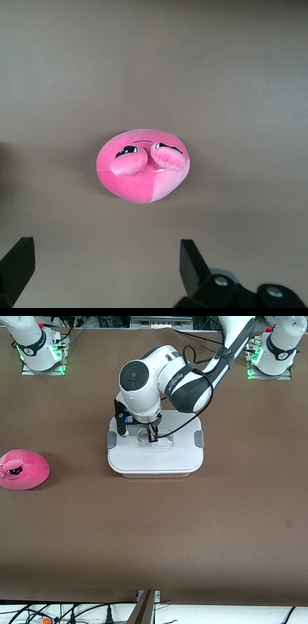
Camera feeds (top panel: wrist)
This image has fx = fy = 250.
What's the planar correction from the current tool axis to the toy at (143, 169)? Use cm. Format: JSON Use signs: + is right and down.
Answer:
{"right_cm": 4.2, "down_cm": -0.7}
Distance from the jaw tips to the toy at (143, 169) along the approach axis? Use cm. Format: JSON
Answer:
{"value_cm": 25.5}
